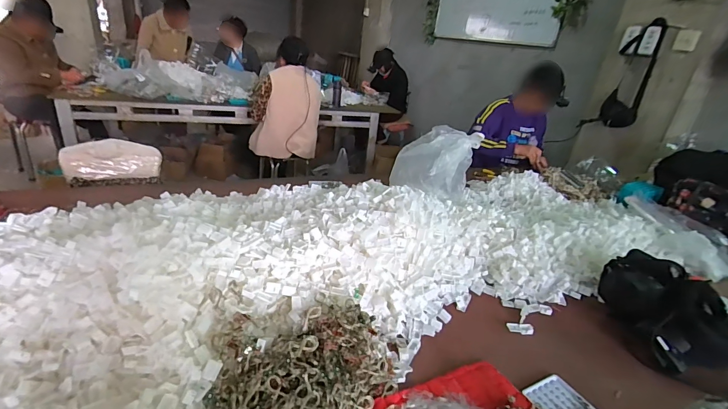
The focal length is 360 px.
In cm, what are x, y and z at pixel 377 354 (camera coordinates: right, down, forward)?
(2.3, 26.0, 62.7)

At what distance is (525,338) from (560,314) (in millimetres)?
145

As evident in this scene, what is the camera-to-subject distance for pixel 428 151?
1180 millimetres

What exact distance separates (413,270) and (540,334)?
0.995ft

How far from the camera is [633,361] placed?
751mm

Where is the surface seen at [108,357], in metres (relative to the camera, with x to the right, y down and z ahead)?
(-0.367, 0.220, 0.521)

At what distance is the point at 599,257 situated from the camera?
1003 millimetres

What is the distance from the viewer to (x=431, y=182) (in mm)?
1177

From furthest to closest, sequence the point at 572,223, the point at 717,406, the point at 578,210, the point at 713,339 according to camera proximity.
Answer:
the point at 578,210, the point at 572,223, the point at 713,339, the point at 717,406

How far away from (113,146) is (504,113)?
5.864 feet

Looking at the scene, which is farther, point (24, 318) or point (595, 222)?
point (595, 222)

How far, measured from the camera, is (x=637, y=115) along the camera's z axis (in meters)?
1.969

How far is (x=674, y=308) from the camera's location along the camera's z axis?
79.0 cm

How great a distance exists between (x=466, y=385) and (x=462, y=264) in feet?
1.084

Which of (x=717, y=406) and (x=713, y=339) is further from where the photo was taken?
(x=713, y=339)

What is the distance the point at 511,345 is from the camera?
2.489ft

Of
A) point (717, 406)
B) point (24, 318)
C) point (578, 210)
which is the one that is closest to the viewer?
point (24, 318)

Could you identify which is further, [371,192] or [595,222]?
[595,222]

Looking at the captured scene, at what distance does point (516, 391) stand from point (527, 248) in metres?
0.437

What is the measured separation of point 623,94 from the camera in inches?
79.01

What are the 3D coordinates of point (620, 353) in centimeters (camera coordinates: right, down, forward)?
(53.9, 31.4, 76.3)

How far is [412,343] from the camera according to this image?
706 millimetres

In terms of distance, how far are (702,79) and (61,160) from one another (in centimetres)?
291.0
